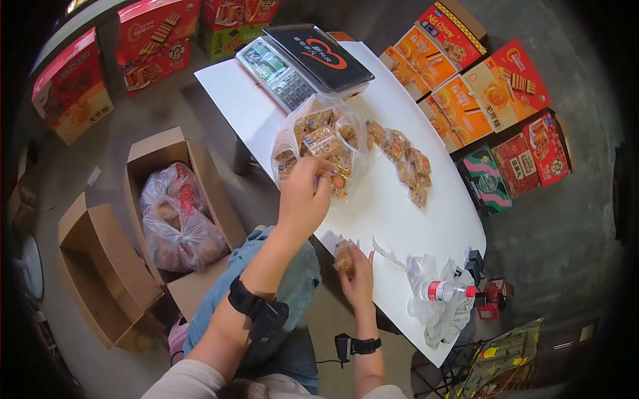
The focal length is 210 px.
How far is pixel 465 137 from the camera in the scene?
3.358 ft

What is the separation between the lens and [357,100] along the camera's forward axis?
66.8 centimetres

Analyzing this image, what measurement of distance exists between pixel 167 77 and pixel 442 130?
1.742 metres

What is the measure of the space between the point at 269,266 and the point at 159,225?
15.92 inches

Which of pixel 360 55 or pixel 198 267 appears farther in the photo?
pixel 360 55

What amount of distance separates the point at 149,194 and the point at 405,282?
87.0 centimetres

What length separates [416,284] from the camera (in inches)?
22.14

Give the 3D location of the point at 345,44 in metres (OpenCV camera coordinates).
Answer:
(0.151, -0.837, 0.911)

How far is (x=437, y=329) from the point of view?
521 millimetres

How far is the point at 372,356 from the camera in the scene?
1.063ft

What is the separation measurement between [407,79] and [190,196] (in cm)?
136.0

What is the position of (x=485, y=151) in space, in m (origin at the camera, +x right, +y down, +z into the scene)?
(1.079, -0.276, 0.972)

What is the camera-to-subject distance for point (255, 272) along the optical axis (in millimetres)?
248

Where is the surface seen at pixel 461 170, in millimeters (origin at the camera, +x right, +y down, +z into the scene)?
(1006, -170, 1171)

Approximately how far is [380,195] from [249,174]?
558 millimetres

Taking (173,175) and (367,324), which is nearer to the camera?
(367,324)

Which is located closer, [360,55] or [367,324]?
[367,324]

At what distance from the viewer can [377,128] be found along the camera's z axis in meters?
0.632

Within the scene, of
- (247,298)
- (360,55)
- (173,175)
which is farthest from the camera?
(360,55)

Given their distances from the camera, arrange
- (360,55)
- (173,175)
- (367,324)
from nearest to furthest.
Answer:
(367,324) → (173,175) → (360,55)

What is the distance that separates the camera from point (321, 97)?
1.477 feet

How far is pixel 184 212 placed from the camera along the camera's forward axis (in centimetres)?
50.7

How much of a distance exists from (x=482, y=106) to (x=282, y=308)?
1.334 m
